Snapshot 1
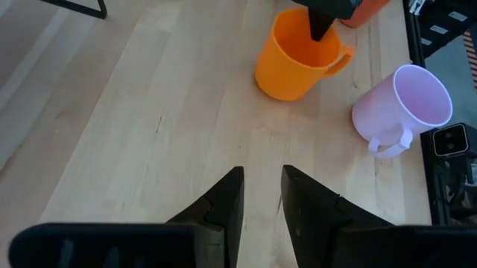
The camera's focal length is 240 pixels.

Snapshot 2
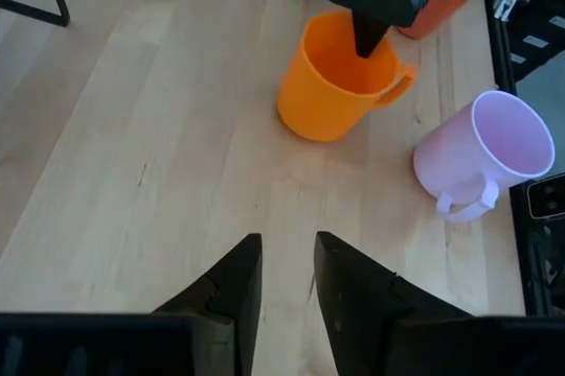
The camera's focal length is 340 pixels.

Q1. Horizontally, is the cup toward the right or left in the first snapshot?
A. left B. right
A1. B. right

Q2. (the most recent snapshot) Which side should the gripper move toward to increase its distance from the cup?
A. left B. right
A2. A. left

